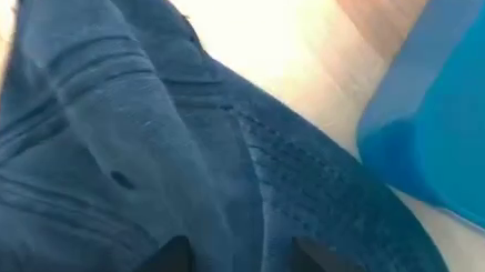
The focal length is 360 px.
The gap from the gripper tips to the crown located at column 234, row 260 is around 18 millimeters.
